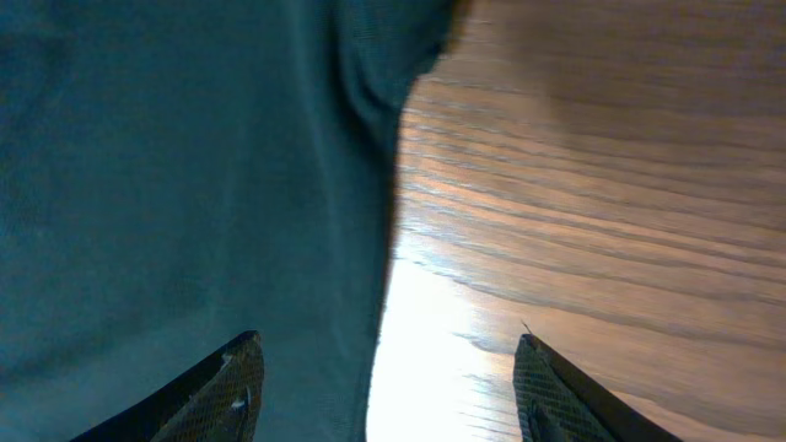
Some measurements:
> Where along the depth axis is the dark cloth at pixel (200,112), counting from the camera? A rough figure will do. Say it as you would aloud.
One hundred eighty-three millimetres
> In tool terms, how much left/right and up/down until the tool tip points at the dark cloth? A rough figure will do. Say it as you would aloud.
Eighty-eight millimetres left / forty millimetres up
